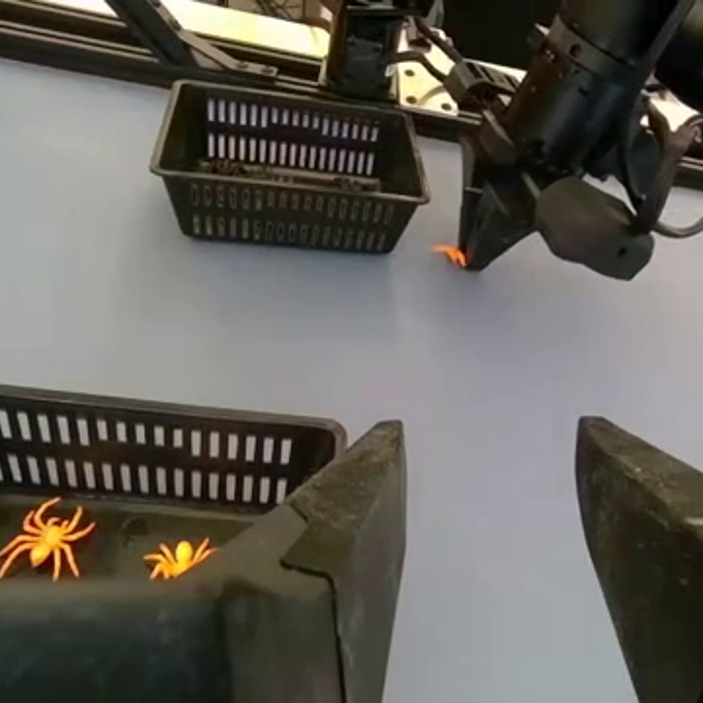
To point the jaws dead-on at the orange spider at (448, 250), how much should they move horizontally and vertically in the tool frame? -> Shift 0.2 in right and 1.3 in down.
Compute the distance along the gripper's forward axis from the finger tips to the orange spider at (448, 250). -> About 13.0 in along the axis.
